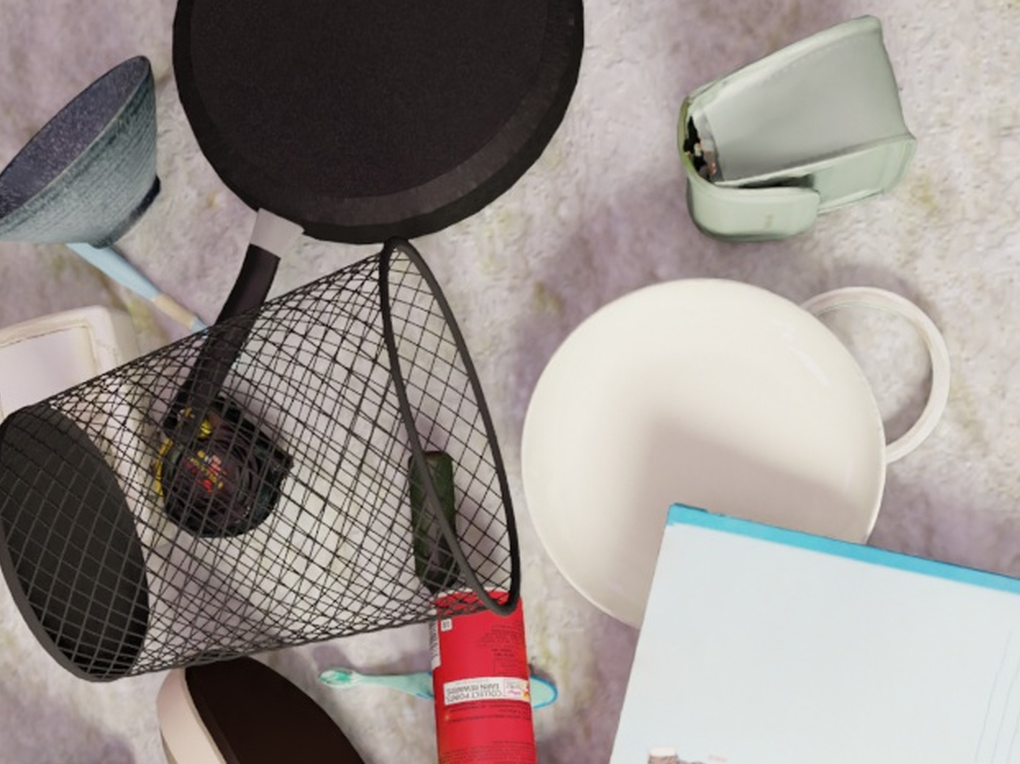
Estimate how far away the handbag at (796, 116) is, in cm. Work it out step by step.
Edges: (687, 185), (899, 96)
Actual size across the view ≈ 11.0 cm
Size in pixels = √((899 - 687)² + (185 - 96)²) = 230 px
Focal length ≈ 1500 px
Depth = focal length × actual size / size in pixels = 1500 × 11.0 / 230 = 71.7 cm
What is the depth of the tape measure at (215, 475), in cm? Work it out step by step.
Edges: (172, 521), (265, 431)
Actual size across the view ≈ 7.2 cm
Size in pixels = √((265 - 172)² + (521 - 431)²) = 129 px
Depth = focal length × actual size / size in pixels = 1500 × 7.2 / 129 = 83.7 cm
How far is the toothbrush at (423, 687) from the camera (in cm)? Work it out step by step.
Edges: (322, 684), (558, 690)
Actual size across the view ≈ 12.9 cm
Size in pixels = √((558 - 322)² + (690 - 684)²) = 236 px
Depth = focal length × actual size / size in pixels = 1500 × 12.9 / 236 = 82.0 cm
